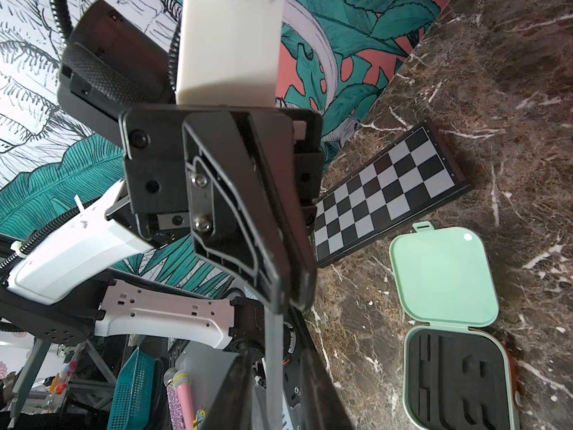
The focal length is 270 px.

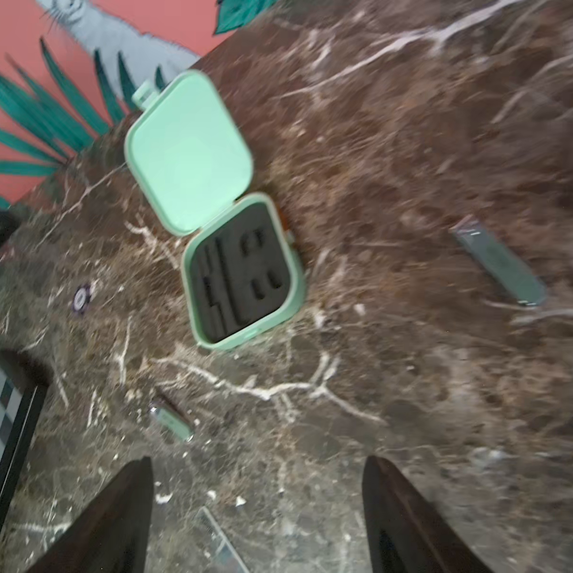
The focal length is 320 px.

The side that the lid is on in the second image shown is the left.
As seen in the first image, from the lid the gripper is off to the left.
